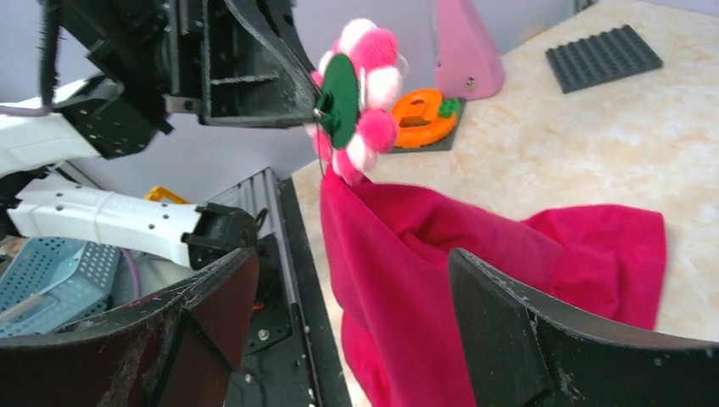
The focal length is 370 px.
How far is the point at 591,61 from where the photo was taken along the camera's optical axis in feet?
1.900

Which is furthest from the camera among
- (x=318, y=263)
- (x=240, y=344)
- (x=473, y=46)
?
(x=473, y=46)

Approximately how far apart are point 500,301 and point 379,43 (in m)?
0.100

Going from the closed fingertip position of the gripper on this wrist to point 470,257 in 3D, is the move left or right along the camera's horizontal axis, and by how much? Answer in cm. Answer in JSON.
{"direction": "right", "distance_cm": 4.3}

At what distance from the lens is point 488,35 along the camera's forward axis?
2.018 feet

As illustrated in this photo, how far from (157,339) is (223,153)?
2.320ft

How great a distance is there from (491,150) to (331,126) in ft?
1.438

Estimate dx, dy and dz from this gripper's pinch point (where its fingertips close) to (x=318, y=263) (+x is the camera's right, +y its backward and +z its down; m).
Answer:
(-0.057, -0.389, 0.063)

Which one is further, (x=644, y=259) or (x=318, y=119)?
(x=644, y=259)

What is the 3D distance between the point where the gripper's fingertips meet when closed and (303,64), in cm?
10.5

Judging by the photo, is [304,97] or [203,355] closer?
[203,355]

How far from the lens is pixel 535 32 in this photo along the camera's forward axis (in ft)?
2.511

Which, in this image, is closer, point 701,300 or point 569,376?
point 569,376

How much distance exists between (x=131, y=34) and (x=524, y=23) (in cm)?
74.8

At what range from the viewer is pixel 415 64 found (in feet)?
2.395

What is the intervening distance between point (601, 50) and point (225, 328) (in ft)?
2.305

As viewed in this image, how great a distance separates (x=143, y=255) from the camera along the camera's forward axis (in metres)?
0.743

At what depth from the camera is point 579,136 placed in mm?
499

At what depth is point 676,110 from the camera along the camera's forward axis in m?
0.463

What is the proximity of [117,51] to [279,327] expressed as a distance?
353 mm

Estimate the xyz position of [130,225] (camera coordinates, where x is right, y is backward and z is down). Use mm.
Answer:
(-264, -419, 23)

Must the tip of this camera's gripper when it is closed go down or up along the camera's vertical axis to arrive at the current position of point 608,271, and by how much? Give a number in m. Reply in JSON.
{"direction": "down", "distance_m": 0.042}

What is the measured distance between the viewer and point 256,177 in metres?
0.765

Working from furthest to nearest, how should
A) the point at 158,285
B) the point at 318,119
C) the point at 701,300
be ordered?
1. the point at 158,285
2. the point at 701,300
3. the point at 318,119

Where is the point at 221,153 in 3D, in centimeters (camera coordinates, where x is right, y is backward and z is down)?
(-27.5, -72.9, -10.4)

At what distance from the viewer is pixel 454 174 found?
54.7 centimetres

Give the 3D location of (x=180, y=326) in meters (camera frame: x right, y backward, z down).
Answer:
(-0.042, -0.085, 0.028)
